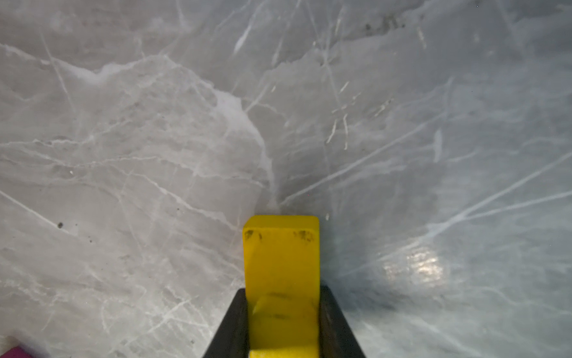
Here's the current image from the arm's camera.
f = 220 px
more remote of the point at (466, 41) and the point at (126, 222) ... the point at (126, 222)
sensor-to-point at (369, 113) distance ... 8.5cm
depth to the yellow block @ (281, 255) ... 8.2cm
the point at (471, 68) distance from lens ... 7.7cm
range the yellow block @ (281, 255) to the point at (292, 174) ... 3.1cm
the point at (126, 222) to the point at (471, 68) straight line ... 16.0cm
